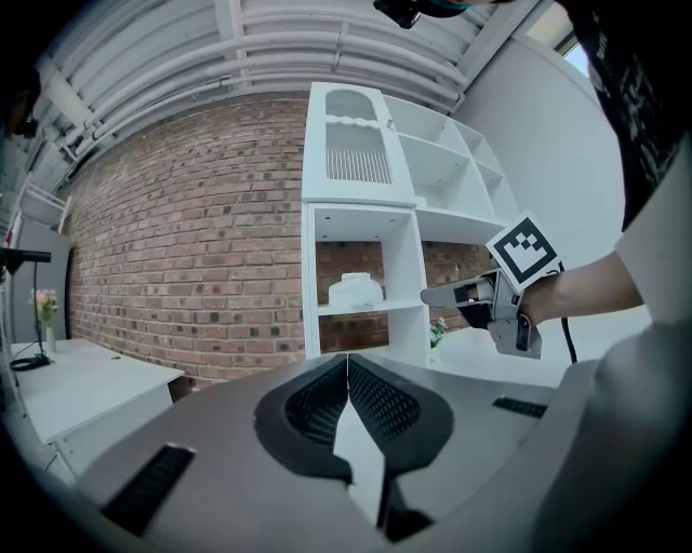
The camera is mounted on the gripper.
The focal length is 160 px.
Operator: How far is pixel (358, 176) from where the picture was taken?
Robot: approx. 0.388 m
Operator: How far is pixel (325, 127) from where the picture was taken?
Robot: approx. 0.396 m
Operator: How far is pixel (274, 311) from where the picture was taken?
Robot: approx. 0.595 m
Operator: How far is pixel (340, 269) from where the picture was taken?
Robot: approx. 0.665 m
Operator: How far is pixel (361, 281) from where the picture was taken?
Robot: approx. 0.344 m
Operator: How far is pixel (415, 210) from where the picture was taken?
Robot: approx. 0.419 m
